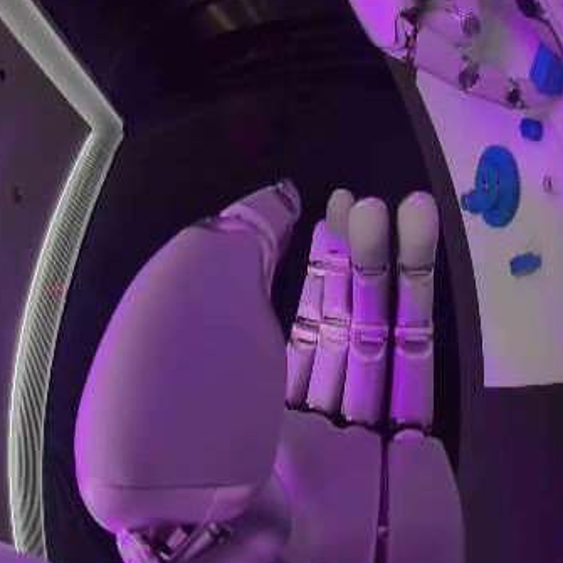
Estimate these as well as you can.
* **viewer distance to point (157, 157):** 0.950 meters
* **depth at point (118, 93):** 1.103 meters
* **distance from camera to point (217, 135):** 0.875 meters
* **point (226, 103) camera depth:** 0.945 meters
* **lens-to-point (116, 175) distance:** 1.016 meters
* **range to point (173, 138):** 0.964 meters
* **range to point (293, 41):** 0.982 meters
* **point (293, 41) / point (173, 138) distance:** 0.780 meters
